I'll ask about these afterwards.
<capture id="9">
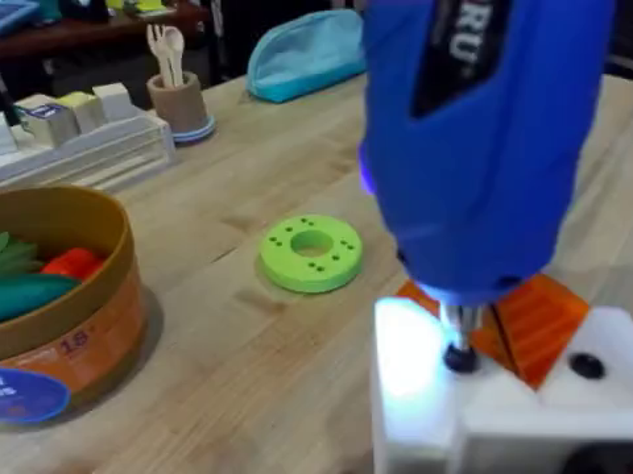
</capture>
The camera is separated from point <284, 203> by five hundred four millimetres.
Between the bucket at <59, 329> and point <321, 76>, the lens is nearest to the bucket at <59, 329>.
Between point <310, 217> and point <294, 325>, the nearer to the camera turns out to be point <294, 325>.
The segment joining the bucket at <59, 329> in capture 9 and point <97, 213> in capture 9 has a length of one hundred six millimetres.
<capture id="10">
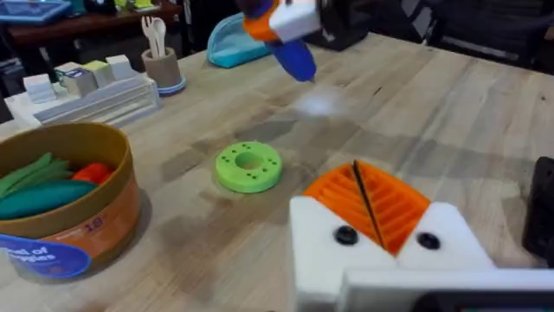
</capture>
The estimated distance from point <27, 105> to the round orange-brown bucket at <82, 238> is three hundred millimetres.
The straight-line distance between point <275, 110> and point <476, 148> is three hundred twenty-seven millimetres.
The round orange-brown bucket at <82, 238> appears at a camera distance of two hundred seventy-two millimetres.
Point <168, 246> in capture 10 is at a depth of three hundred thirty-five millimetres.
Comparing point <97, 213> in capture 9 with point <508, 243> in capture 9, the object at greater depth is point <97, 213> in capture 9.
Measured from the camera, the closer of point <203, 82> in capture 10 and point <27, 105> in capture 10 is point <27, 105> in capture 10.
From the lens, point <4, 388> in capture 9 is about two hundred seventy-seven millimetres away.
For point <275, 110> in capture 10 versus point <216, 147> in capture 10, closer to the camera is point <216, 147> in capture 10.
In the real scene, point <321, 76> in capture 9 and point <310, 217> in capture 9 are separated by three hundred fifty-four millimetres, point to point.
